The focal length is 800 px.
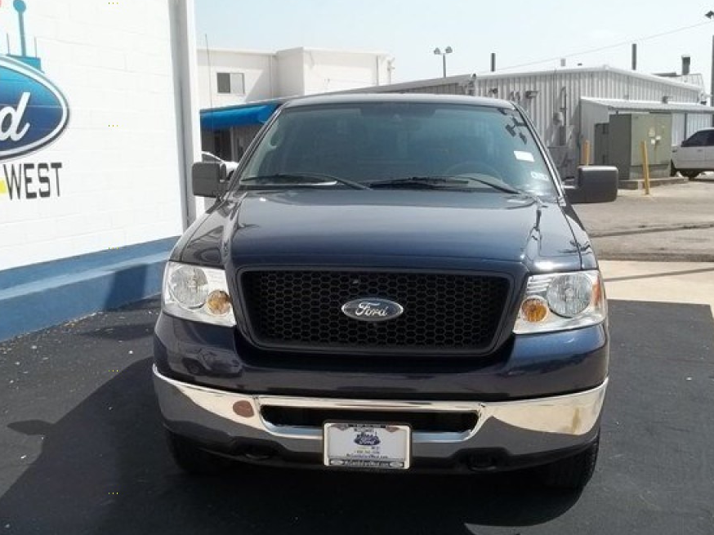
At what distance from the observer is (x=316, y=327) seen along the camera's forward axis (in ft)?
9.78

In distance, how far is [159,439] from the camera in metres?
4.15

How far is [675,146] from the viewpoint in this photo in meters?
28.5

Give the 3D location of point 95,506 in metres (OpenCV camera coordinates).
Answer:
(-1.12, 1.02, 3.42)

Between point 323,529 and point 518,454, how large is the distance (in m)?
0.87

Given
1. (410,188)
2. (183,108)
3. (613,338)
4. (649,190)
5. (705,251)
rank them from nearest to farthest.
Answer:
(410,188) → (613,338) → (183,108) → (705,251) → (649,190)

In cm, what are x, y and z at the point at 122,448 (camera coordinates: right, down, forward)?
(-119, 92, 404)

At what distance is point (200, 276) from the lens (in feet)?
10.2

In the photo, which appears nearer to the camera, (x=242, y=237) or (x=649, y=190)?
(x=242, y=237)

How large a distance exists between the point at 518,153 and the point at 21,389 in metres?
3.35

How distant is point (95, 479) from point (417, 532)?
154cm

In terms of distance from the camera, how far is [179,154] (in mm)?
8975

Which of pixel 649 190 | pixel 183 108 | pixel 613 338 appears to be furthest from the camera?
pixel 649 190

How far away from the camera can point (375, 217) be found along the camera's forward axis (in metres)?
3.30

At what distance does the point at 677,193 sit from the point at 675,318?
16061 millimetres

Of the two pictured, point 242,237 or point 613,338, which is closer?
point 242,237

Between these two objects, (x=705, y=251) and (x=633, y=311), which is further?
(x=705, y=251)

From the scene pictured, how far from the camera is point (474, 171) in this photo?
4141mm

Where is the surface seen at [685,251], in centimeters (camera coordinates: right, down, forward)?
(440, -21, 1066)

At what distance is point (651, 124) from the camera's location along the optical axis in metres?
25.0

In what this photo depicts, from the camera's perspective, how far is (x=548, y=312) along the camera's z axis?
2.97 metres

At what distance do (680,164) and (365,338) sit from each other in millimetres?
26809

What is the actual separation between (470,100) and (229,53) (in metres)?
36.2
